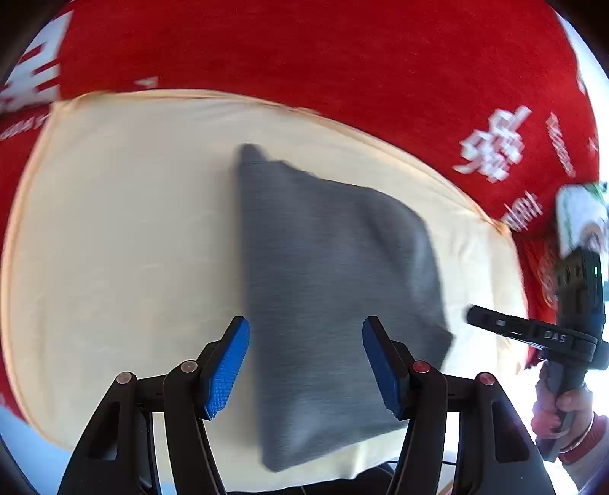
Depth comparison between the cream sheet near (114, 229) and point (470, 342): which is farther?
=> Point (470, 342)
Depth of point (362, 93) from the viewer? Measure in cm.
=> 25.5 centimetres
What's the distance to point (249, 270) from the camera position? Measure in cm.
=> 18.5 centimetres
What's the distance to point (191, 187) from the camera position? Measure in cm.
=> 22.1 centimetres
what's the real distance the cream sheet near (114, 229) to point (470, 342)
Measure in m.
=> 0.557 metres
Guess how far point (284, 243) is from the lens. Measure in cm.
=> 19.7 centimetres
